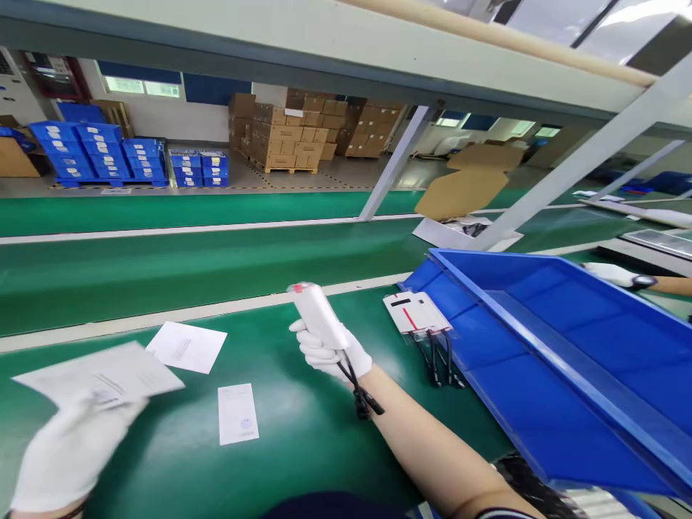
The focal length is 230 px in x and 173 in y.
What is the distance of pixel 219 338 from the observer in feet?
1.280

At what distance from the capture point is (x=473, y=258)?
2.231 feet

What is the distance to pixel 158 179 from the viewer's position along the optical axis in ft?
7.336

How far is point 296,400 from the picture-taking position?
14.45 inches

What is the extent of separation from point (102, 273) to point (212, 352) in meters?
0.394

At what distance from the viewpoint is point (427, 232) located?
1031mm

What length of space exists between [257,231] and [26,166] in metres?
3.282

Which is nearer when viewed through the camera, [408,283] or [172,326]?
[172,326]

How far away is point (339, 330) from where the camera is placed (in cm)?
32.8

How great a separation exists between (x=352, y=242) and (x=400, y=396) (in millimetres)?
706

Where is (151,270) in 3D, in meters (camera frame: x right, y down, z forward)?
(-0.494, 0.040, 0.462)

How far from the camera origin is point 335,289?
64.5 centimetres

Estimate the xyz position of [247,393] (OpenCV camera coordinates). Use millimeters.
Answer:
(-154, 291, 339)

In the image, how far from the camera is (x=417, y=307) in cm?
60.0

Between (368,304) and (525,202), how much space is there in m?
0.476

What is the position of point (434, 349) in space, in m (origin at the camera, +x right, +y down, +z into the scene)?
(0.162, 0.239, 0.539)

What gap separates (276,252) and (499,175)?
36.07 inches

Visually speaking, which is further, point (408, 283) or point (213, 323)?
point (408, 283)

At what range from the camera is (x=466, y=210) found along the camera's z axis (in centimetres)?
110.4

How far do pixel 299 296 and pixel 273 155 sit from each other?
3.847 metres
